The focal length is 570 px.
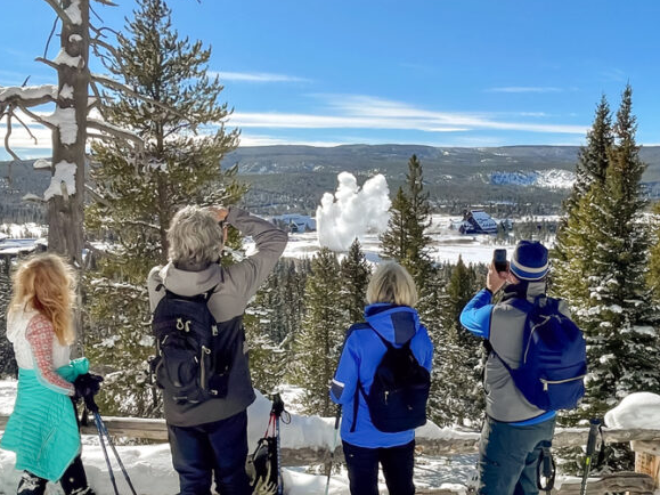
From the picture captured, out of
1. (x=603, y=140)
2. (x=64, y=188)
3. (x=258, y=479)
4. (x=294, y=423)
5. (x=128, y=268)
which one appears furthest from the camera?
(x=603, y=140)

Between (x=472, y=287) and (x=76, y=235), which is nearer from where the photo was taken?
(x=76, y=235)

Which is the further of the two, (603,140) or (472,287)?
(472,287)

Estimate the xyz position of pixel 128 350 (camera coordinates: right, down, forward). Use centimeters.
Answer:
(-486, 252, 1411)

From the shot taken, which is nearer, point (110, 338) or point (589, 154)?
point (110, 338)

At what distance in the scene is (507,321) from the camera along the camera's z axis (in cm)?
378

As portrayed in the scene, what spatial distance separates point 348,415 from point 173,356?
3.99ft

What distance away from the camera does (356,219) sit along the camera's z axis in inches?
1820

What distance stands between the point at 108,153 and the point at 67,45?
7418mm

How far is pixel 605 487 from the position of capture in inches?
227

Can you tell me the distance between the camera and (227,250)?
49.0 feet

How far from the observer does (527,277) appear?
3.82m

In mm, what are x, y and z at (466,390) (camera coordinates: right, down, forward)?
(7358, 7670, 30084)

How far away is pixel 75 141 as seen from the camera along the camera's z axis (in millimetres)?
6973

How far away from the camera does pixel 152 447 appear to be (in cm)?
591

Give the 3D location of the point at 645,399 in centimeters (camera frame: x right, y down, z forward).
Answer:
(356, 171, 621)

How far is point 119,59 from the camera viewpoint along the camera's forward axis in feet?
44.0

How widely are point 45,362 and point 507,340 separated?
3.39 meters

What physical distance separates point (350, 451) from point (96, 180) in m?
12.4

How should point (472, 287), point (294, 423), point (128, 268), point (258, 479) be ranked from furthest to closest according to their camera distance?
point (472, 287) > point (128, 268) > point (294, 423) > point (258, 479)

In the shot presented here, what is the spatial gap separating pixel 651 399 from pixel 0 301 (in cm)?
6304

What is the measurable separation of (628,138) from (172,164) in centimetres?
1871

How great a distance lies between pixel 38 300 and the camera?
4374mm
